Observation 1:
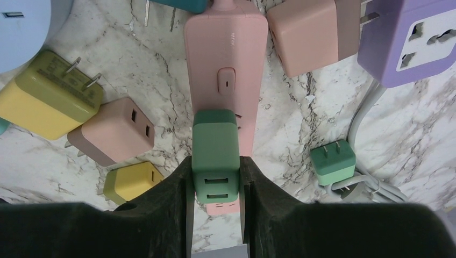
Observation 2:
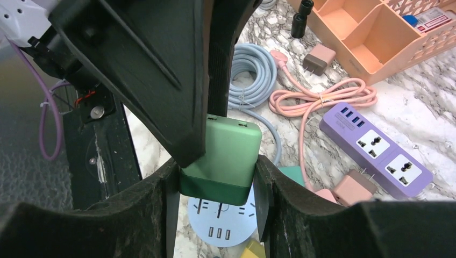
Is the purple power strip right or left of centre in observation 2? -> Right
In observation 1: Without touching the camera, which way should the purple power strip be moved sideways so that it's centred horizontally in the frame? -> Left
